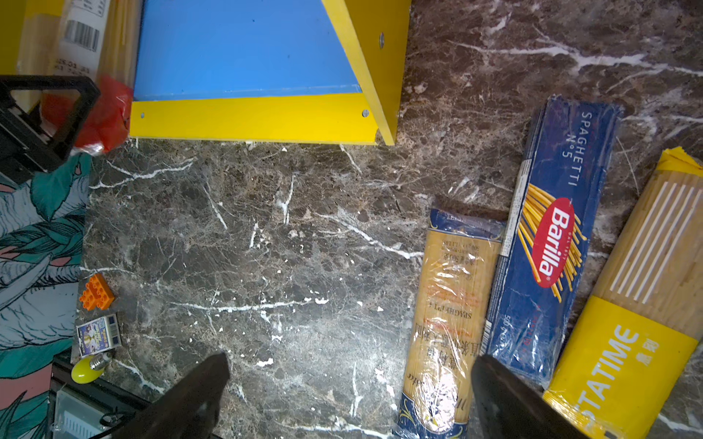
Q: Would advancing the gripper 270 millimetres along its pointing direction leave the fingertips short of the point level with the Barilla box located at column 548, row 244? Yes or no?
A: no
Q: Please indicate whether the Barilla box located at column 548, row 244 is to the right or left of the gripper jaws in the image.
A: right
Q: Direction check: does moving the yellow-ended bag located at column 639, row 289 to the blue-ended bag located at column 449, row 304 mean going left or right in the image?
A: left
Q: If the gripper moves 400 millimetres forward, will its fingertips overshoot the blue-ended bag located at column 449, row 304? Yes or no?
A: yes
Q: Does pushing the gripper 300 millimetres ahead make its fingertips undershoot the yellow-ended bag located at column 639, row 289? Yes or no?
A: no
